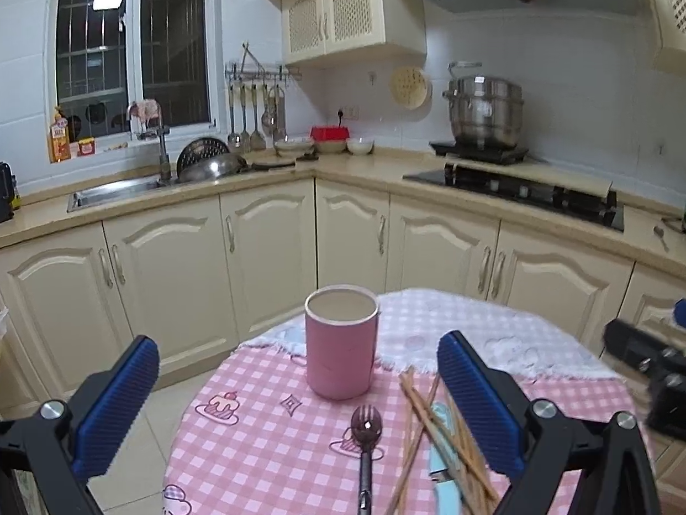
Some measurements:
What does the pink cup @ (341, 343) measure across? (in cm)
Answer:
roughly 7.6 cm
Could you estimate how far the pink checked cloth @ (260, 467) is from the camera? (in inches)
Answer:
Around 10.7 in.
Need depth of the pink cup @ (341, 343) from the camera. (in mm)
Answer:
Estimated at 330 mm.
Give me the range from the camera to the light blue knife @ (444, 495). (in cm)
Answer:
Estimated at 21.7 cm.
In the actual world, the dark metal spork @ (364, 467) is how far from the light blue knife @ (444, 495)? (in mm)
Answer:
About 83 mm, straight-line.
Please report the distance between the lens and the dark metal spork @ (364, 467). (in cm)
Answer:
About 26.5 cm from the camera.
